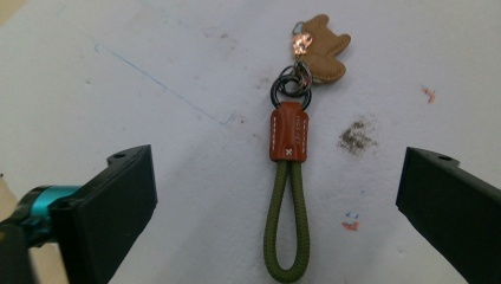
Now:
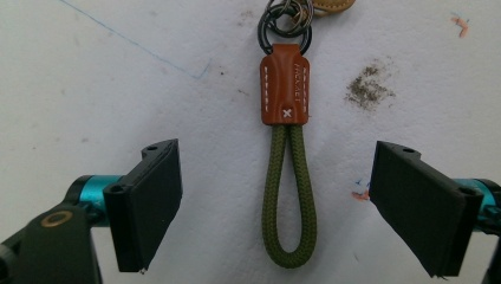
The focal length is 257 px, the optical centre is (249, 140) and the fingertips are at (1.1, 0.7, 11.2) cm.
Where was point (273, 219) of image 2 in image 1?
[272, 238]
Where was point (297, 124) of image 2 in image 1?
[296, 161]
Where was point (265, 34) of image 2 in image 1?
[276, 94]
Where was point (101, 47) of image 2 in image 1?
[156, 99]
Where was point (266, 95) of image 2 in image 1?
[273, 137]
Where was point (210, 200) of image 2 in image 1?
[223, 221]
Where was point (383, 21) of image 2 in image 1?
[367, 89]
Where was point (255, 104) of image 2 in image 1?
[266, 146]
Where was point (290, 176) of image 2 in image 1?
[290, 205]
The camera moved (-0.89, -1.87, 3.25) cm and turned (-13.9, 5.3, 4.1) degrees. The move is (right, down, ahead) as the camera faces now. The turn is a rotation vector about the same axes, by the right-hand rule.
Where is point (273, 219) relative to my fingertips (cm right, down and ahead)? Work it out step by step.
Match in image 1: (272, 238)
Lens distortion: small
Corrected for the turn = (272, 238) rotated by (13.9, -5.3, -4.1) degrees = (252, 170)
Shift in y = 170 - 219 = -49 px
Pixels from centre = 170 - 140 = 30 px
Depth = (focal length * move down - pixels from centre * move ahead) / shift = (257 * (-1.87) - 30 * 3.25) / (-49) = (-480.59 - 97.5) / (-49) = -578.09 / (-49) = 11.8 cm
Right of the camera = (x - centre x) * depth / focal length = (273 - 249) * 11.8 / 257 = 1.1 cm
Down from the camera = (y - centre y) * depth / focal length = (219 - 140) * 11.8 / 257 = 3.6 cm
Offset = (right, down, depth) - fingertips = (1.1, 3.6, 11.8) - (1.1, 0.7, 11.2) = (0.0, 2.9, 0.6) cm
If I closed now, would that point be between the fingertips? no
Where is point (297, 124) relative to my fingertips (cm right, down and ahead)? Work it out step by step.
Match in image 1: (296, 161)
Lens distortion: small
Corrected for the turn = (296, 161) rotated by (13.9, -5.3, -4.1) degrees = (271, 96)
Shift in y = 96 - 124 = -28 px
Pixels from centre = 96 - 140 = -44 px
Depth = (focal length * move down - pixels from centre * move ahead) / shift = (257 * (-1.87) - (-44) * 3.25) / (-28) = (-480.59 - (-143)) / (-28) = -337.59 / (-28) = 12.1 cm
Right of the camera = (x - centre x) * depth / focal length = (297 - 249) * 12.1 / 257 = 2.3 cm
Down from the camera = (y - centre y) * depth / focal length = (124 - 140) * 12.1 / 257 = -0.8 cm
Offset = (right, down, depth) - fingertips = (2.3, -0.8, 12.1) - (1.1, 0.7, 11.2) = (1.2, -1.5, 0.9) cm
If I closed now, would that point be between the fingertips? maybe
